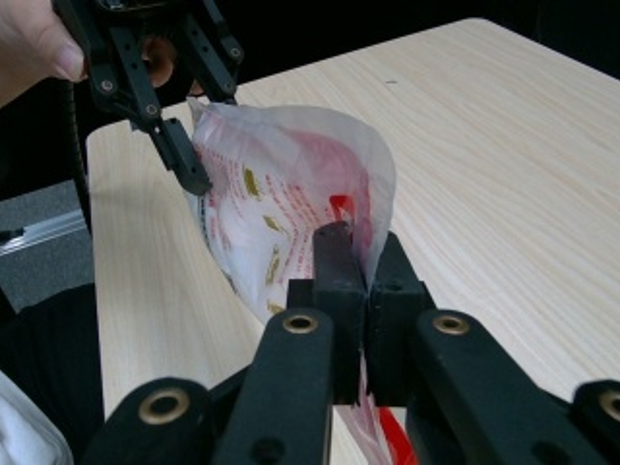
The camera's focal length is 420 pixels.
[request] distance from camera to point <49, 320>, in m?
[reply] 0.421
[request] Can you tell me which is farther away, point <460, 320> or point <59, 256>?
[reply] point <59, 256>
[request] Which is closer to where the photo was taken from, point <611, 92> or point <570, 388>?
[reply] point <570, 388>
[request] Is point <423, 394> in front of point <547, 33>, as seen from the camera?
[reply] yes
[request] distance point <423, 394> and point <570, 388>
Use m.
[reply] 0.237
